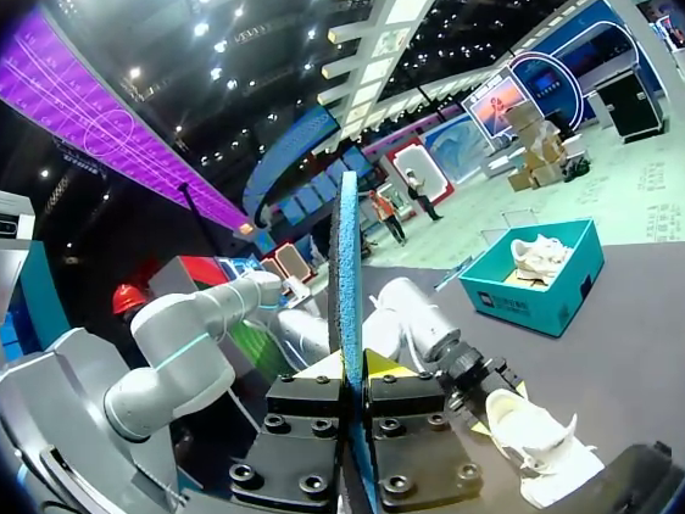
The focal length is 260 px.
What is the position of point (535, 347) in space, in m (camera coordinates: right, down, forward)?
(0.445, 0.213, 0.448)

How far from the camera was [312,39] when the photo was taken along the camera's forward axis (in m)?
4.60

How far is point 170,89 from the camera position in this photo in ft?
12.48

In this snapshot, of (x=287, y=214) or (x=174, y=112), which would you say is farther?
(x=287, y=214)

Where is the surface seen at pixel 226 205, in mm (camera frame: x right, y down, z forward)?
(-3597, -1587, 7293)

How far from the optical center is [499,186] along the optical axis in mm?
5021

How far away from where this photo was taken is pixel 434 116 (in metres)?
7.18

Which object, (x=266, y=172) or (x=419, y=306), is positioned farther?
(x=266, y=172)

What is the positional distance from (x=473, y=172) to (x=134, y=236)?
9.88 meters

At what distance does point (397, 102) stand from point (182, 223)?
7.78 meters

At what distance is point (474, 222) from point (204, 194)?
7469 mm

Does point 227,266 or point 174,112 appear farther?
point 227,266

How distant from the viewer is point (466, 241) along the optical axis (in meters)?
3.74

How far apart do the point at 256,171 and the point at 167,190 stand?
2947 millimetres

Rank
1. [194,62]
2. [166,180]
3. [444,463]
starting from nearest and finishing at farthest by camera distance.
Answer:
1. [444,463]
2. [194,62]
3. [166,180]

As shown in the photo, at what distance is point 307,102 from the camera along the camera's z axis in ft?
22.29

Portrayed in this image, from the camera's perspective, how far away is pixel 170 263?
15.090 ft

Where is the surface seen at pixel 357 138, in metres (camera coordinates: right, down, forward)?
(0.460, -3.849, 7.740)

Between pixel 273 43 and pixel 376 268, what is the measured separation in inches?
235.30

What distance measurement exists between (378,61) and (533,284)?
788.0cm

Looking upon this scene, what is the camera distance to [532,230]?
67.8 centimetres

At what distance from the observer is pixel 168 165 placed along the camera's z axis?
18.739ft

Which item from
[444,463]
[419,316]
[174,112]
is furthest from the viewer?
[174,112]
